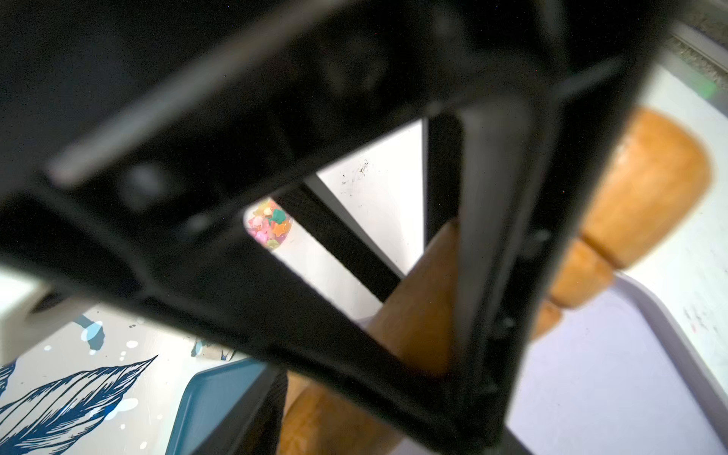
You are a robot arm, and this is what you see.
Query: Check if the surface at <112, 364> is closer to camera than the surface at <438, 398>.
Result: Nope.
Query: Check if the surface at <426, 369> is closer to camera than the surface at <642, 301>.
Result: Yep.
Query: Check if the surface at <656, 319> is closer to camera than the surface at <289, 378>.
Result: Nope.
